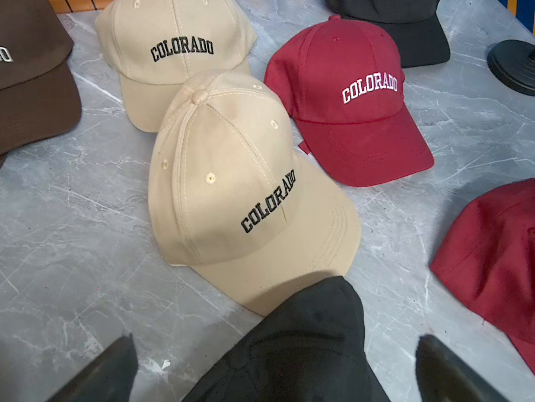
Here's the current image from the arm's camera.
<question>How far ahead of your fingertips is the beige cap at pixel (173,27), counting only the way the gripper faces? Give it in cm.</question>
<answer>33.4 cm</answer>
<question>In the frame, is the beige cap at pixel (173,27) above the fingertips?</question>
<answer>Yes</answer>
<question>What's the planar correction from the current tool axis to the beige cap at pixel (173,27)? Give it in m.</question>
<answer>Left: 0.128 m / up: 0.090 m</answer>
